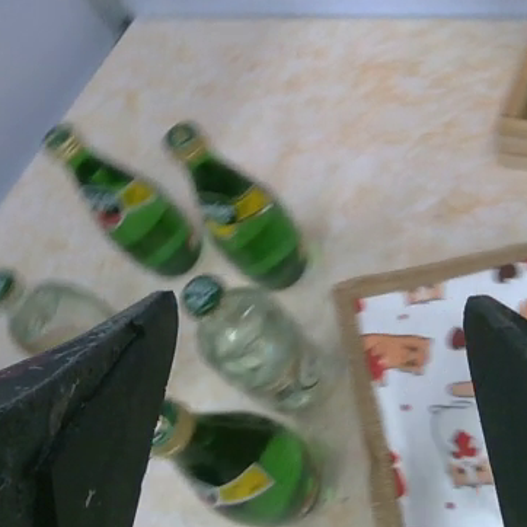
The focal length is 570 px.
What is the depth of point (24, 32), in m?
0.776
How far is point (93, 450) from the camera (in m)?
0.097
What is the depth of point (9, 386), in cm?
8.7
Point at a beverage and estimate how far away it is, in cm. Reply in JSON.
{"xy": [134, 213], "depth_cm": 48.8}
